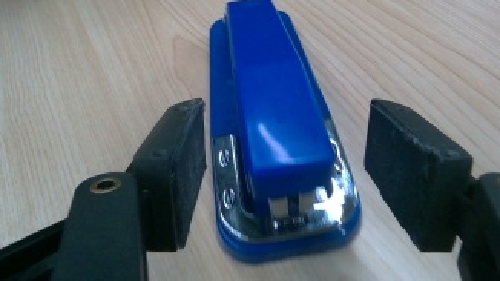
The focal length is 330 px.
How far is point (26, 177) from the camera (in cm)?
15.8
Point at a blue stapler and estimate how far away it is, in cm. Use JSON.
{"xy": [286, 194], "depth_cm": 9.2}
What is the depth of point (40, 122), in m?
0.178
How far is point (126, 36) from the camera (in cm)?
21.3
